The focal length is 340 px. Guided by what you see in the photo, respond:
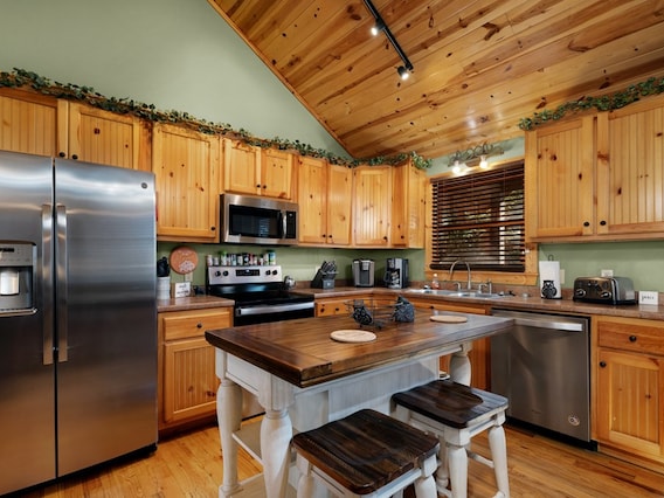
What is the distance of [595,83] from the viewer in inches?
106

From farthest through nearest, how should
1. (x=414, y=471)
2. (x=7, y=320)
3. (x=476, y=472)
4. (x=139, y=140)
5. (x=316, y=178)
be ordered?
(x=316, y=178) → (x=139, y=140) → (x=476, y=472) → (x=7, y=320) → (x=414, y=471)

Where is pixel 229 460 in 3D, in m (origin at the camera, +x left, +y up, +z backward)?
(0.49, -1.00, -1.58)

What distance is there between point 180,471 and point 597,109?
378 cm

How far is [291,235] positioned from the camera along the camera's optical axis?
3.43 meters

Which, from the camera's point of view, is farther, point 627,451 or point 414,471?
point 627,451

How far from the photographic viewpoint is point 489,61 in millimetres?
2793

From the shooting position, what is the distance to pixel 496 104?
10.2 ft

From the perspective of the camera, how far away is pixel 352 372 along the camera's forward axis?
3.80 feet

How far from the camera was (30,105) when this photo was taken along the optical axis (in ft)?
7.11

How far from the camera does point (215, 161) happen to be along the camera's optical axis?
9.70 feet

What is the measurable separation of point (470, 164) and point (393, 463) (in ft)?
10.6

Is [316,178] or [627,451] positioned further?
[316,178]

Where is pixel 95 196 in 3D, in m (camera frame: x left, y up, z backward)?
(1.43, 0.31, -1.97)

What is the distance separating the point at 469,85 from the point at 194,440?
11.9 ft

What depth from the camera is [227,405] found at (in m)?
1.54

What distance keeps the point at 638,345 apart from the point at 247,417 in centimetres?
279

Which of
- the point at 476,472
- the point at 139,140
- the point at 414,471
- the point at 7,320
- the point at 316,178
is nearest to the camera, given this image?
the point at 414,471

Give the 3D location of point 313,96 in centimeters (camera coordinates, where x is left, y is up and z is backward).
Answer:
(22, 175, -387)

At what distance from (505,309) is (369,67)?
2.48 meters

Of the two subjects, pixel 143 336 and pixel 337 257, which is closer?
pixel 143 336

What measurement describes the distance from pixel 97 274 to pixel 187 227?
927 mm

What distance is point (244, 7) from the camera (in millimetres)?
3247
